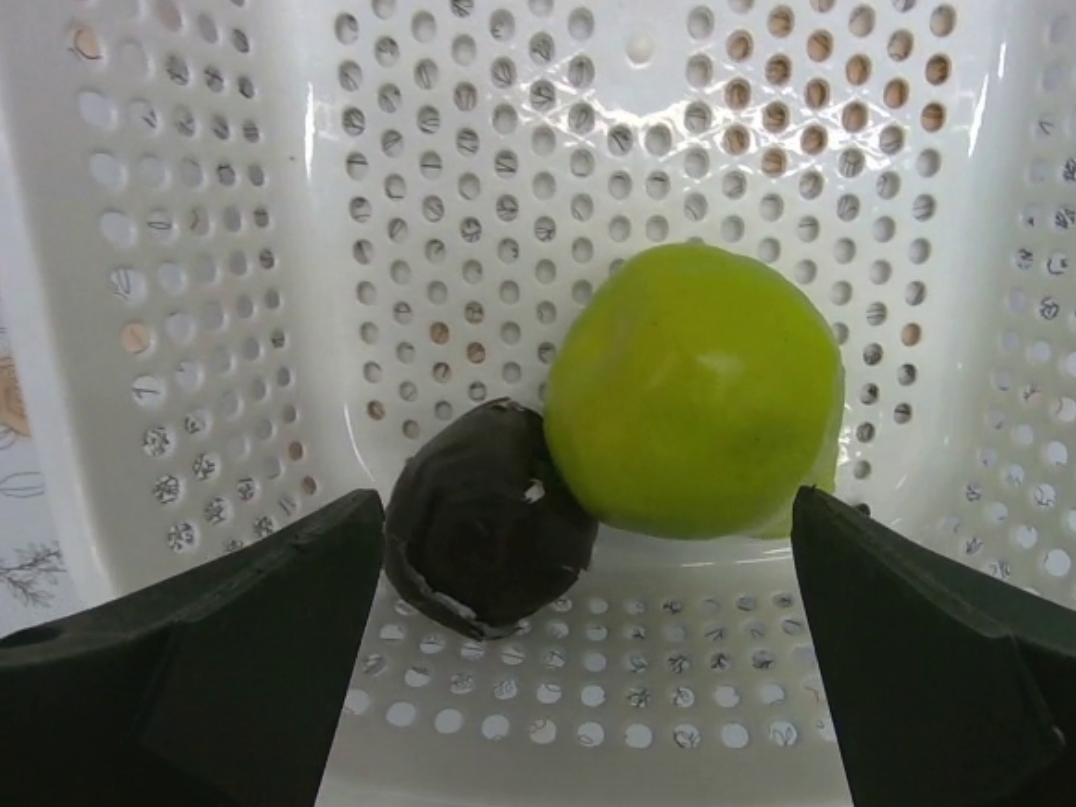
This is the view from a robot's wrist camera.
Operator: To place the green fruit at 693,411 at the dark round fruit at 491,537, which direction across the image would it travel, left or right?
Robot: Left.
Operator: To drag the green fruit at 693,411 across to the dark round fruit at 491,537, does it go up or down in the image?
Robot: Down.
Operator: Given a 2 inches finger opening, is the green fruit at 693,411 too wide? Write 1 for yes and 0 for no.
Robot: 1
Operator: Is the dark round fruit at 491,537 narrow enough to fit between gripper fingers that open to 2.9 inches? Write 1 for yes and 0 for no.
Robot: 1
